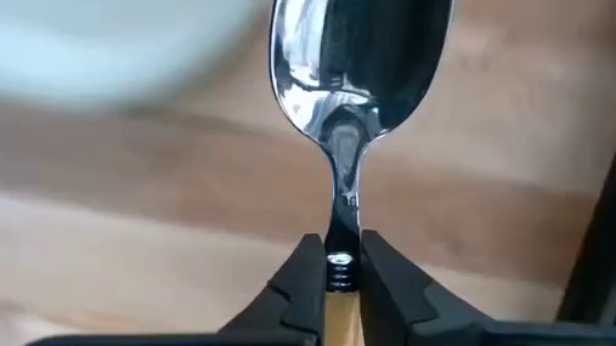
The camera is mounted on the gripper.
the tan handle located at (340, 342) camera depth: 3.5 in.
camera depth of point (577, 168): 6.4 in.
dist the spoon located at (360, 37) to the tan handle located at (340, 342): 2.8 in.
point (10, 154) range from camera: 5.8 in.
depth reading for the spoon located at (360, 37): 3.8 in.
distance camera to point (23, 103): 5.7 in.
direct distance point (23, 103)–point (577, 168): 8.6 in.
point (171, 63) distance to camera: 5.5 in.
